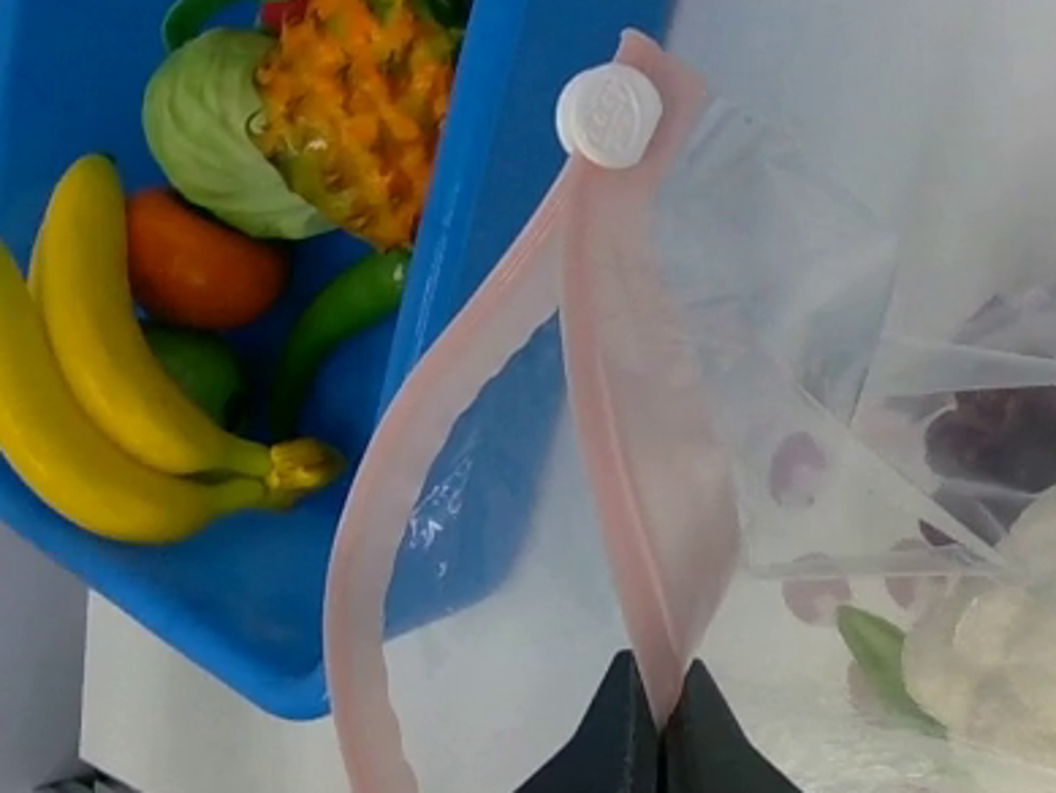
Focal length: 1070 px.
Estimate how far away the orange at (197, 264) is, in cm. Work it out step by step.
True size ≈ 5.4 cm
Opposite edges: (170, 321), (218, 221)
Size in pixels = sqrt((218 - 170)^2 + (321 - 221)^2) = 111 px
Depth = focal length * true size / size in pixels = 1070 * 5.4 / 111 = 52.1 cm
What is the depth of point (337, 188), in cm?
41.4
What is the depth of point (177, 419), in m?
0.472
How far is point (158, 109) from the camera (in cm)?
46.6
